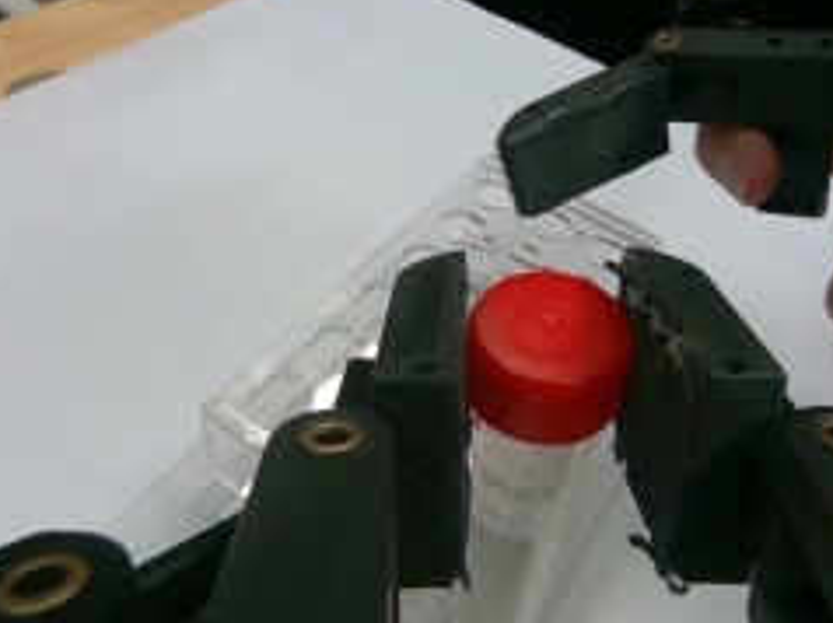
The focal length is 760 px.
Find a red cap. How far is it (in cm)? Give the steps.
Pixel: (547, 330)
Endpoints: (549, 274), (549, 442)
Apparent span = 442 − 274 = 168 px
True span ≈ 2.0 cm
Distance = focal length × true span / apparent span = 760 × 2.0 / 168 = 9.0 cm
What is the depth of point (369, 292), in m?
0.25
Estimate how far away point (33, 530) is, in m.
0.25
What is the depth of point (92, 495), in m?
0.26
